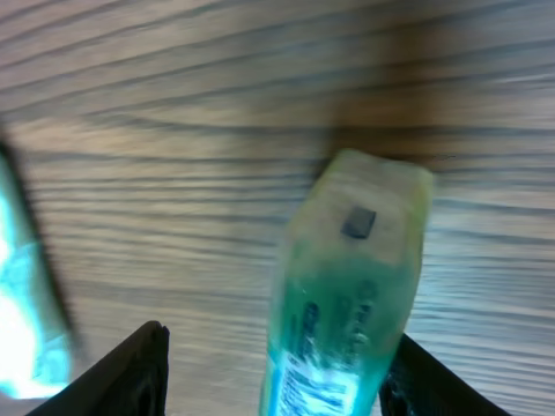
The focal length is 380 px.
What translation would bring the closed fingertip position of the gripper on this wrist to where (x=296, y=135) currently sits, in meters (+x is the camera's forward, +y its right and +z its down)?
(0.017, 0.005, -0.056)

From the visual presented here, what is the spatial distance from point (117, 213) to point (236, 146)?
5.9 cm

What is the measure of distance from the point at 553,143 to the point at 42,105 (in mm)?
158

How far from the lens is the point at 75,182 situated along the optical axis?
0.466 ft

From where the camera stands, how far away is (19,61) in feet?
0.41

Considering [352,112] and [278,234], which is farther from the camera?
[278,234]

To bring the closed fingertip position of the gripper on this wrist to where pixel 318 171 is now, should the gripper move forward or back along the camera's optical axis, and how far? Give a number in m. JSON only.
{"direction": "forward", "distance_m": 0.020}

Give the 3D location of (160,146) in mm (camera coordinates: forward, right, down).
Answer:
(125, -39, -21)

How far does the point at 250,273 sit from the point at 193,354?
6.0 cm

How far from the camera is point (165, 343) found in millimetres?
95

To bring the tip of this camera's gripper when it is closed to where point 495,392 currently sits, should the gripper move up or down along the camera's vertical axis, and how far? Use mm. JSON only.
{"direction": "down", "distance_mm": 34}

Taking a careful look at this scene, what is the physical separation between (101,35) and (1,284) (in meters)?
0.11

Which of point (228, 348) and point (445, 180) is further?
point (228, 348)

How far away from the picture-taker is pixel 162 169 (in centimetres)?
12.9

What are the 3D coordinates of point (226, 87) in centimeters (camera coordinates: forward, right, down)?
(11.0, -1.5, -3.6)

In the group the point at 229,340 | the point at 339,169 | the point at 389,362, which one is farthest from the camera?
the point at 229,340

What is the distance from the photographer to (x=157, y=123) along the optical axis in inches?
4.78

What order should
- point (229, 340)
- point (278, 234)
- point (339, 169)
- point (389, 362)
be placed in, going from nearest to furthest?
point (389, 362), point (339, 169), point (278, 234), point (229, 340)

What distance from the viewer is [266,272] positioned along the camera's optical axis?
13.9 centimetres

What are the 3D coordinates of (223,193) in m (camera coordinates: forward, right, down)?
(0.128, -0.018, -0.005)

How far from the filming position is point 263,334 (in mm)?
154

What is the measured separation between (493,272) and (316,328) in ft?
0.24

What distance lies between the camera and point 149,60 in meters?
0.11

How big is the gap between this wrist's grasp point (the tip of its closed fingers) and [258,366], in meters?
0.08

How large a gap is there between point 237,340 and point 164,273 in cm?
4.2

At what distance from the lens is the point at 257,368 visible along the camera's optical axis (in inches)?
6.50

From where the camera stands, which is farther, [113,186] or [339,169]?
[113,186]
